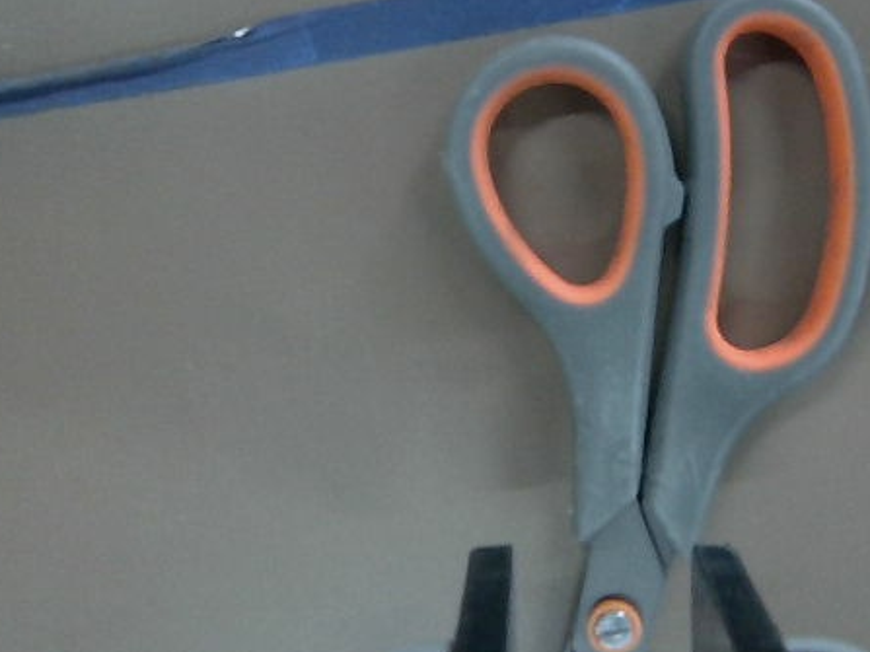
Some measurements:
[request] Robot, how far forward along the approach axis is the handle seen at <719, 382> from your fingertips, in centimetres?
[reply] 1.0 centimetres or so.
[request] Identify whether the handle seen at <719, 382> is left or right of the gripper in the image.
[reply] It's right for the handle seen at <719, 382>.
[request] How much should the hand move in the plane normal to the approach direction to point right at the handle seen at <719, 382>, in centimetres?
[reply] It's 2.2 centimetres right and 3.8 centimetres up in the gripper's frame.
